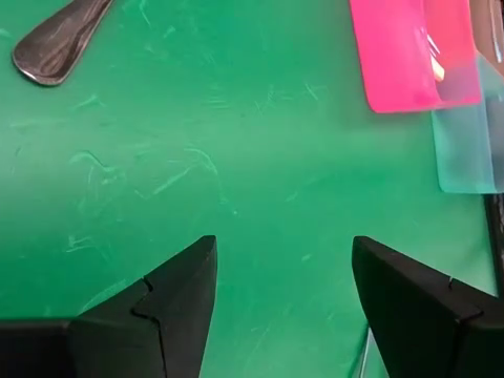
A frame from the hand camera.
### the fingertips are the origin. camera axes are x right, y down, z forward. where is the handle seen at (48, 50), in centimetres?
[-9.8, -8.0, 3.5]

